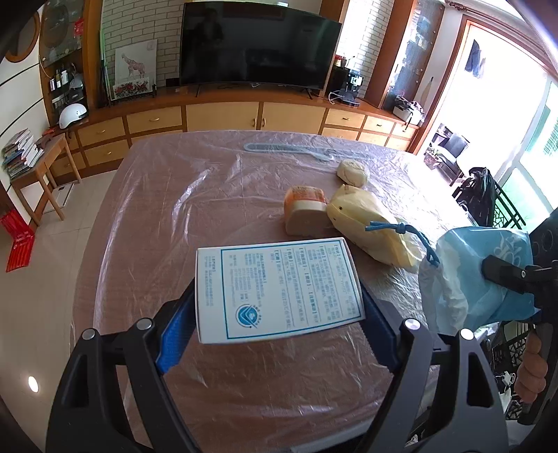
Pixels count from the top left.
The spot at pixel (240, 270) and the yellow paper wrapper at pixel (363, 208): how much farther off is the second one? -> 0.108 metres
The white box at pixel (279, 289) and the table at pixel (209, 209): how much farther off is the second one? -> 0.153 metres
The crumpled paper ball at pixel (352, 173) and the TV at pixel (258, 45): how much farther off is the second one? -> 0.890 metres
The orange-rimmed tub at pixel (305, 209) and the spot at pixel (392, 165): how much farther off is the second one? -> 0.200 metres
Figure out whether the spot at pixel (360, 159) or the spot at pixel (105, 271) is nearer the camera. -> The spot at pixel (105, 271)
